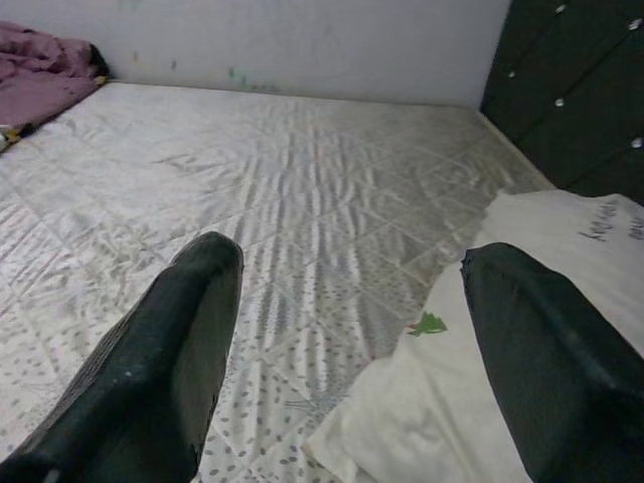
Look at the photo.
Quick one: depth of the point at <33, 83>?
It's 113.4 centimetres away.
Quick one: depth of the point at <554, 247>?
It's 49.3 centimetres away.
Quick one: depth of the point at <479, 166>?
It's 101.6 centimetres away.
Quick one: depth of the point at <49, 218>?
It's 71.0 centimetres away.
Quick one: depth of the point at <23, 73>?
It's 117.2 centimetres away.
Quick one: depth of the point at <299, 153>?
It's 98.7 centimetres away.
